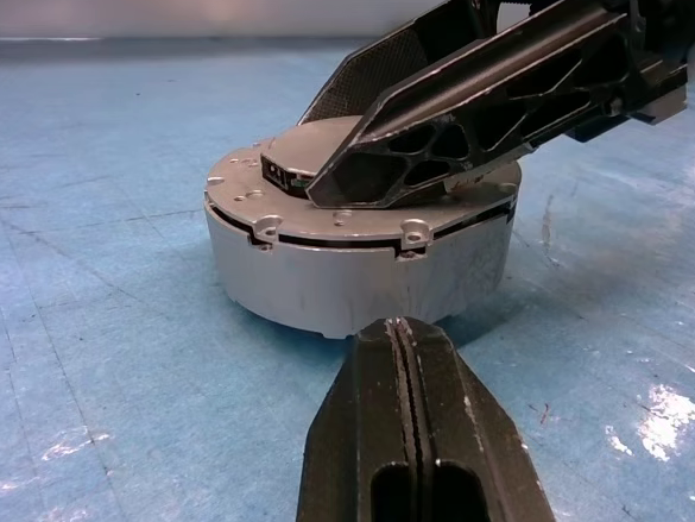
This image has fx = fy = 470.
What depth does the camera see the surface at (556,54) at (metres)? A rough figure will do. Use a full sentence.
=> The estimated depth of the surface at (556,54) from the camera is 0.10 metres.
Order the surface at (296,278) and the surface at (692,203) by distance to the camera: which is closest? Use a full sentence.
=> For the surface at (296,278) versus the surface at (692,203), closer to the camera is the surface at (296,278).
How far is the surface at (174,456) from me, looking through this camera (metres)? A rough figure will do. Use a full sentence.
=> The camera is separated from the surface at (174,456) by 0.11 metres.
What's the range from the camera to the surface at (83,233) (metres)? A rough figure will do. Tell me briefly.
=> The surface at (83,233) sits 0.18 metres from the camera.
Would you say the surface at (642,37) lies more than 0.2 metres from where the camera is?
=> no
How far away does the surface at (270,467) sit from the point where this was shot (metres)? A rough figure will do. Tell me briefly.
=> The surface at (270,467) sits 0.11 metres from the camera.
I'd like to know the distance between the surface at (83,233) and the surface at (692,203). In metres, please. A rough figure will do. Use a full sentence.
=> The surface at (83,233) and the surface at (692,203) are 0.31 metres apart.
